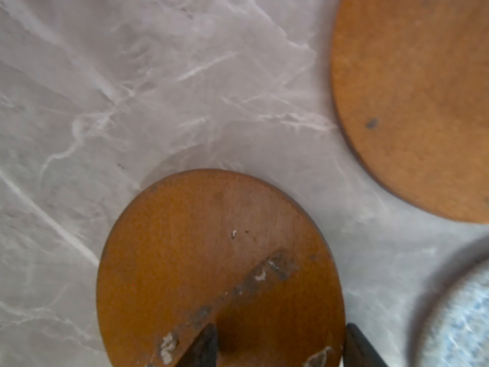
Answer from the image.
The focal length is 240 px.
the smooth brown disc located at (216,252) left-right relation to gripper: left
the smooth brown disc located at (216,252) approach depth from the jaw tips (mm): 15
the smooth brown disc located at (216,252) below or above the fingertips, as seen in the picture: above
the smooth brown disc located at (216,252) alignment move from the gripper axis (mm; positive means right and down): [-24, -28]
